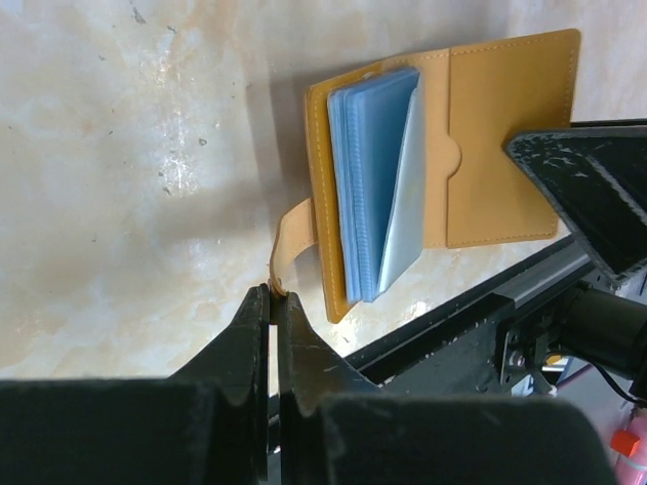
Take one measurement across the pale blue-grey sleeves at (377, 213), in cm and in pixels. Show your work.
True size ≈ 8.9 cm
Edges: (374, 77), (380, 294)
Apparent size = √((380 − 374)² + (294 − 77)²) = 217 px
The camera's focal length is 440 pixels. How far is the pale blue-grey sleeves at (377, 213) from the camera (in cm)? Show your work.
Distance = focal length × true size ÷ apparent size = 440 × 8.9 ÷ 217 = 18.0 cm
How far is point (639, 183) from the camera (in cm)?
17.5
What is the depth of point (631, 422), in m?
0.657
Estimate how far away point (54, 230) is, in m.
0.147
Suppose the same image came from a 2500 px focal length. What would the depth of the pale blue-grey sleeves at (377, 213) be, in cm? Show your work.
Distance = focal length × true size ÷ apparent size = 2500 × 8.9 ÷ 217 = 102.5 cm
